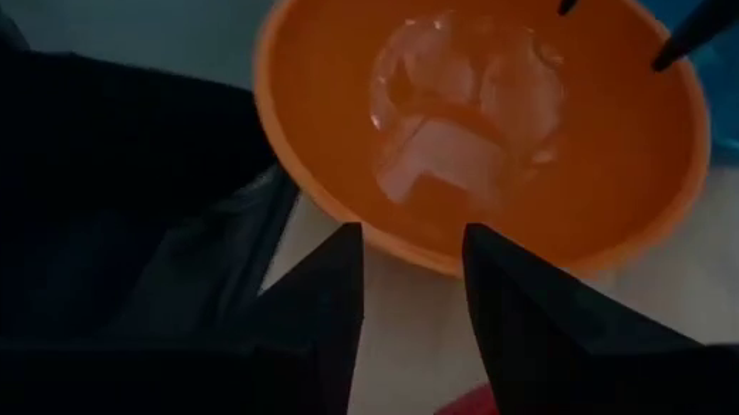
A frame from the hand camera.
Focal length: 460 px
The left-right offset of the orange bowl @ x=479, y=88 with respect to the end effector is 0.062m right.
Ignoring sideways offset, the orange bowl is ahead of the fingertips along the approach axis by 0.206m.
